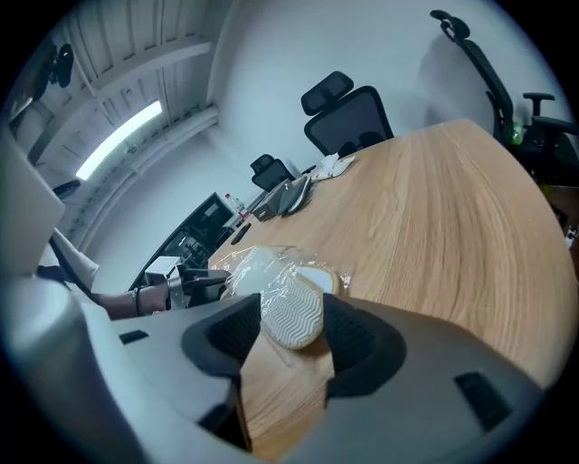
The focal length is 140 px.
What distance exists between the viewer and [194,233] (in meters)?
2.402

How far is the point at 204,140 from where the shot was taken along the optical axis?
7.496 ft

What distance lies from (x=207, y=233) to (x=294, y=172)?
2088 mm

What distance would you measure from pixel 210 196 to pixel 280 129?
1908 mm

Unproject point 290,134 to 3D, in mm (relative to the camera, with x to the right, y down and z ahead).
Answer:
(21, -1197, 1508)

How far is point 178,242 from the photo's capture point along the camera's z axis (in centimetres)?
227.6

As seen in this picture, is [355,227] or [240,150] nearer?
[355,227]

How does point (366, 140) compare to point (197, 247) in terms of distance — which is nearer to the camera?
point (366, 140)

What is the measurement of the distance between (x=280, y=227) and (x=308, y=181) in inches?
9.18

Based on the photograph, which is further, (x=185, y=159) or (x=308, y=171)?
(x=185, y=159)

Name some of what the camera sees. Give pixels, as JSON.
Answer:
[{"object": "ceiling light strip", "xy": [118, 136]}]

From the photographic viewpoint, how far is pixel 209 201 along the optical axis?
8.349 ft

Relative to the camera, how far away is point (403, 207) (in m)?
0.169

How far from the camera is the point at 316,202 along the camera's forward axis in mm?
399

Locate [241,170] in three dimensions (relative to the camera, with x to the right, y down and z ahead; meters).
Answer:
(-1.043, -1.294, 2.746)

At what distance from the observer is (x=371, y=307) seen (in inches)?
2.51

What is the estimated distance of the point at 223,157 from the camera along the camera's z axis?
2.524 m

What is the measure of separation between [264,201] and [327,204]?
34.3cm
